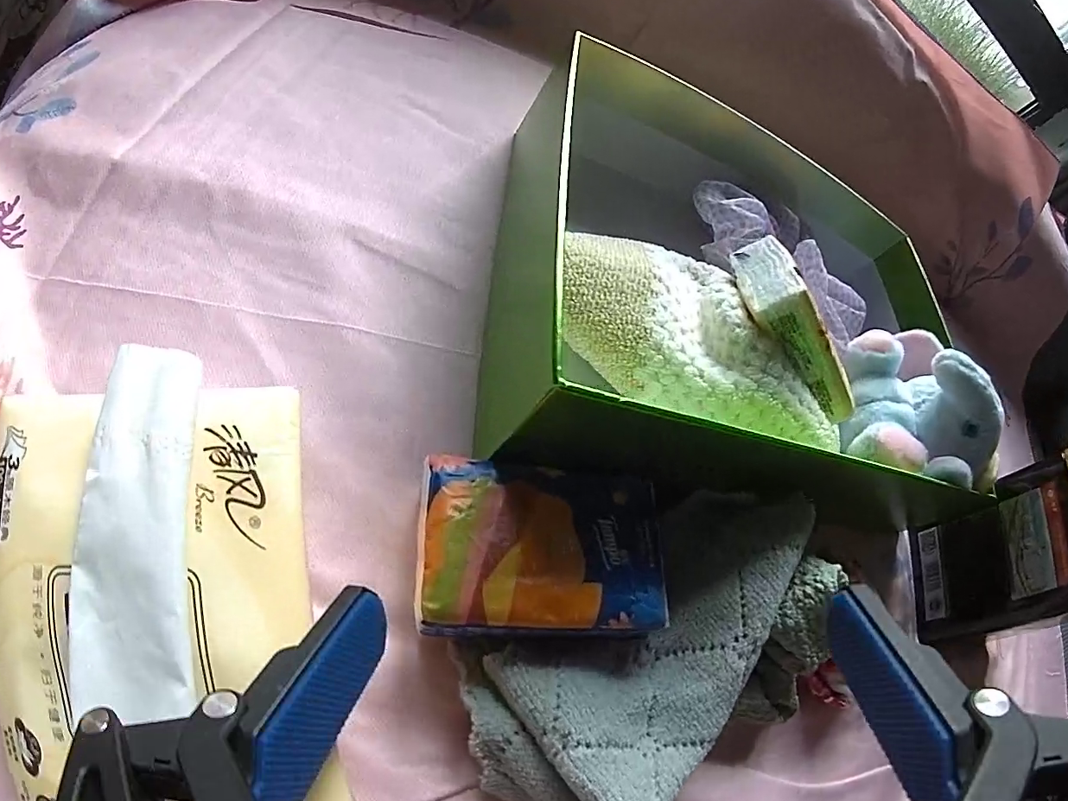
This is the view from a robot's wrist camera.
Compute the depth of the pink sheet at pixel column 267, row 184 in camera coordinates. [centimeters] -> About 16.4 cm from the camera.
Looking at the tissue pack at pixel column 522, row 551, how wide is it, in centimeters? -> Probably around 4.9 cm.
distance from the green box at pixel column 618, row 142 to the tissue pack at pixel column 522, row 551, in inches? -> Straight line: 9.0 in.
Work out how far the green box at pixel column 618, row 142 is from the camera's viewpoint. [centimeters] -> About 26.0 cm.
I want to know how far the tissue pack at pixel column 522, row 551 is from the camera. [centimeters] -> Its depth is about 14.3 cm.
